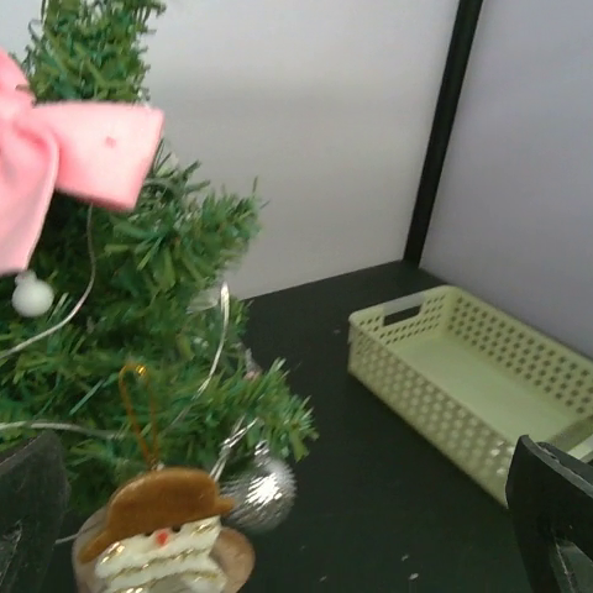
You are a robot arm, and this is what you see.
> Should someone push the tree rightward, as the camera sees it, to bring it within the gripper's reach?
Yes.
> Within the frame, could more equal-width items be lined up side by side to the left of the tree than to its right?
No.
